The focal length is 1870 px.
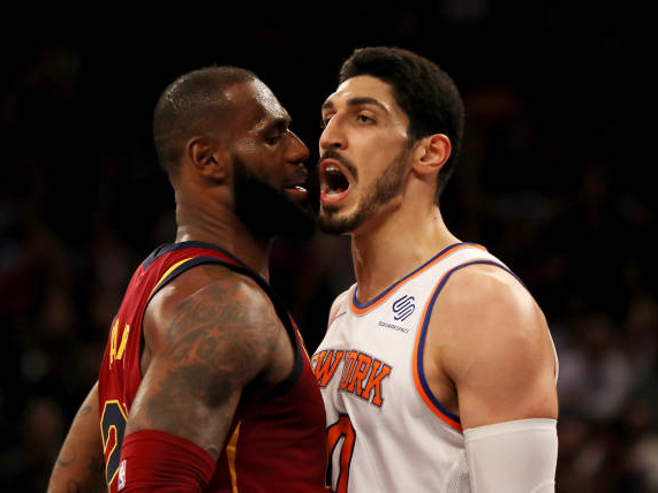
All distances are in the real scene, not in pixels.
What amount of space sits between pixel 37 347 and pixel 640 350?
13.4ft

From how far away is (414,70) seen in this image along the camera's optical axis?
618 cm

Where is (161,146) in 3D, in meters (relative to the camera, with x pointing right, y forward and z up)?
(-0.50, 5.57, 0.30)

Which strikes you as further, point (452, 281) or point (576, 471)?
point (576, 471)

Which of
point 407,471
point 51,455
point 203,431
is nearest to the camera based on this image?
point 203,431

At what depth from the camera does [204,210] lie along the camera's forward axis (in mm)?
5448

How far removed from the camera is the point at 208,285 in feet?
15.3

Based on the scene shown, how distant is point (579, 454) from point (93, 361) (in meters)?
3.21

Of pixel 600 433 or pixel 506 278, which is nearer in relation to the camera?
pixel 506 278

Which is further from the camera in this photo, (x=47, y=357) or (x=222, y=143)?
(x=47, y=357)

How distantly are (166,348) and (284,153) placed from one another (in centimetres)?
132

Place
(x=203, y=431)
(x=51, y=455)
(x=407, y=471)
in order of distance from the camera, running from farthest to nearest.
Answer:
(x=51, y=455), (x=407, y=471), (x=203, y=431)

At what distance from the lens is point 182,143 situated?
17.8 feet

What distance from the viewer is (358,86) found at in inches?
246

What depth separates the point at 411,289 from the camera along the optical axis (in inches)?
229

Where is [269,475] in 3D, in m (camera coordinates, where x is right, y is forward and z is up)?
(-0.16, 4.89, -0.60)

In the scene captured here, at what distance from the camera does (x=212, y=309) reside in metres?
4.52

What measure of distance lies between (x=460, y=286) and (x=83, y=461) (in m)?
1.38

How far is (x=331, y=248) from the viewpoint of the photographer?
13.5 meters

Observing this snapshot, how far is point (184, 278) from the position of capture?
15.7 ft

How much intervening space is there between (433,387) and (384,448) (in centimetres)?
27

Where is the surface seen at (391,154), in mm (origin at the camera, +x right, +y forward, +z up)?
(203, 6079, 298)

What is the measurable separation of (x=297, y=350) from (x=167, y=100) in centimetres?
102
